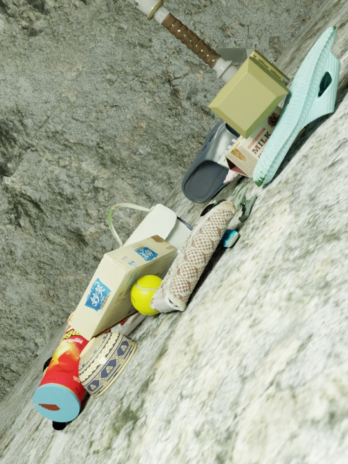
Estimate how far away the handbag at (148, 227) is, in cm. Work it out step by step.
Opposite edges: (106, 222), (191, 230)
True span parallel to the image plane ≈ 17.4 cm
Span in the image = √((191 − 106)² + (230 − 222)²) = 85 px
Focal length ≈ 590 px
Distance = focal length × true span ÷ span in the image = 590 × 17.4 ÷ 85 = 120.8 cm
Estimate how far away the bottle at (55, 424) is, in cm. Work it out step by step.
Opposite edges: (45, 361), (61, 430)
True span parallel to the image plane ≈ 13.0 cm
Span in the image = √((61 − 45)² + (430 − 361)²) = 71 px
Distance = focal length × true span ÷ span in the image = 590 × 13.0 ÷ 71 = 108.0 cm
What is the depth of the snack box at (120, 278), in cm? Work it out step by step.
Opposite edges: (157, 235), (79, 334)
True span parallel to the image plane ≈ 22.7 cm
Span in the image = √((157 − 79)² + (334 − 235)²) = 126 px
Distance = focal length × true span ÷ span in the image = 590 × 22.7 ÷ 126 = 106.3 cm
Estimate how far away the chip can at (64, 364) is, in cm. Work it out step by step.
Opposite edges: (83, 336), (48, 419)
True span parallel to the image plane ≈ 16.1 cm
Span in the image = √((83 − 48)² + (419 − 336)²) = 90 px
Distance = focal length × true span ÷ span in the image = 590 × 16.1 ÷ 90 = 105.5 cm
